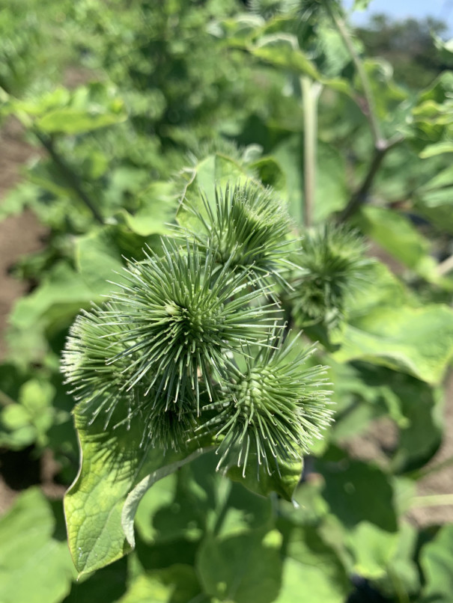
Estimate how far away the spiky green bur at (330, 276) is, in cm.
17.5
